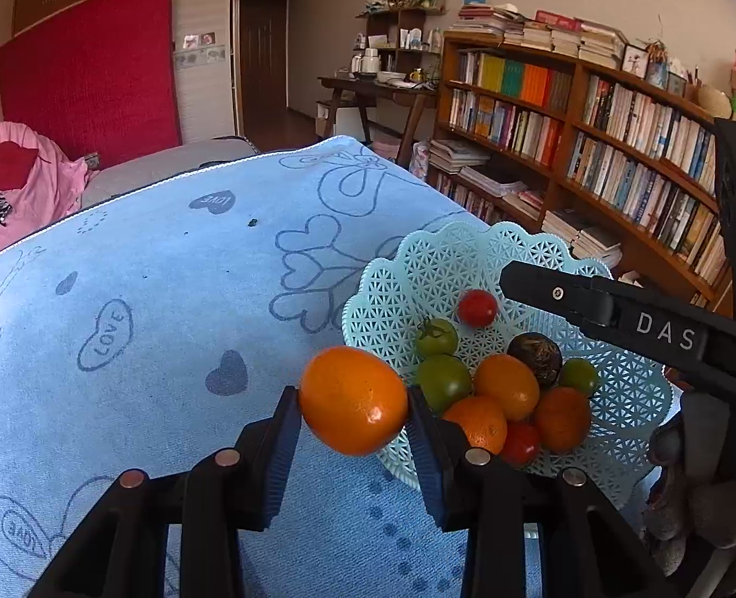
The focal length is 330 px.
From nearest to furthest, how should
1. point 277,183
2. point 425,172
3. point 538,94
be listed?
1. point 277,183
2. point 538,94
3. point 425,172

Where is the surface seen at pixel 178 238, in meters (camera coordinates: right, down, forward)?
(-0.208, -0.069, 0.321)

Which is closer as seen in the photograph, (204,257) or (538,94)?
(204,257)

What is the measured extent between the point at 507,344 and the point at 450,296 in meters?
0.056

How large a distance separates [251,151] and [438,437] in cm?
190.6

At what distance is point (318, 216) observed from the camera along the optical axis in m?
0.359

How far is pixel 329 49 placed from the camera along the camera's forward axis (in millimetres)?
2993

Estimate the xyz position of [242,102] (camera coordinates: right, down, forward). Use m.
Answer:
(-1.262, -2.041, 2.801)

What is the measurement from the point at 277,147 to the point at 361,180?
300.4 centimetres

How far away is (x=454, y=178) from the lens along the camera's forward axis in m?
1.693

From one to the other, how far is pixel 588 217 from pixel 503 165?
584 millimetres

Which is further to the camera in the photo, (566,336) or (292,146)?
(292,146)

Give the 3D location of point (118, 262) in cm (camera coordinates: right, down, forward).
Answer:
(-27.1, -4.2, 28.5)

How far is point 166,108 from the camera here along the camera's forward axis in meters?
2.098

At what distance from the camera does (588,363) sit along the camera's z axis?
0.607 ft

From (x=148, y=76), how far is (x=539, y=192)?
2971 mm

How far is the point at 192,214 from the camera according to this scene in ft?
1.173

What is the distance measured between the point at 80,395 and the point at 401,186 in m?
0.437

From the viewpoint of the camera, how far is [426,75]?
6.114ft

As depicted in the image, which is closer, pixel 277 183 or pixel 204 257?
pixel 204 257

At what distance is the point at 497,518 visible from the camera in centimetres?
5.6

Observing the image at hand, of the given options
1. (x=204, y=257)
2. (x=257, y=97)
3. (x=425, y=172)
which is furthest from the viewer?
(x=257, y=97)

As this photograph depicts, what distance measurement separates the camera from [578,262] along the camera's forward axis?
222mm
